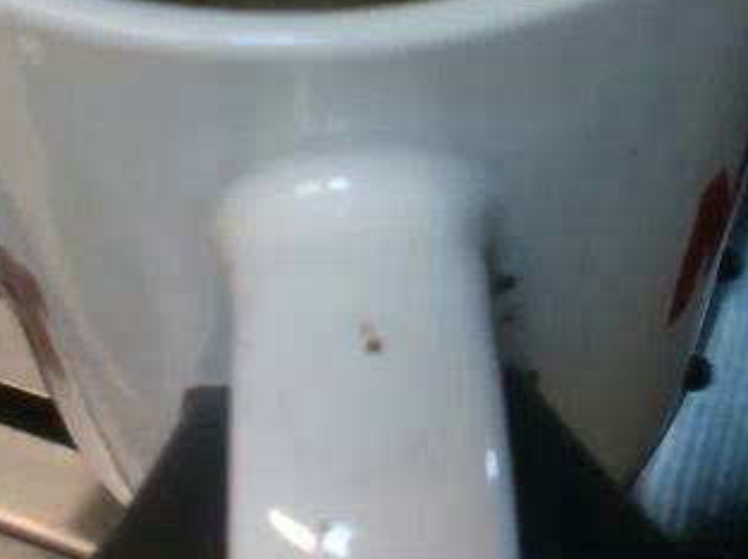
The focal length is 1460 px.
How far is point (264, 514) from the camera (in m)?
0.08
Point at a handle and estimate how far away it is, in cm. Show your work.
Pixel: (371, 541)
Opposite edges: (229, 428), (502, 422)
Size in the image = √((502 - 229)² + (428 - 422)²) = 273 px
Real size ≈ 1.6 cm
Distance from the camera = focal length · real size / size in the image = 1460 · 1.6 / 273 = 8.6 cm
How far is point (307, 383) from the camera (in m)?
0.09
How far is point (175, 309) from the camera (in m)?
0.11
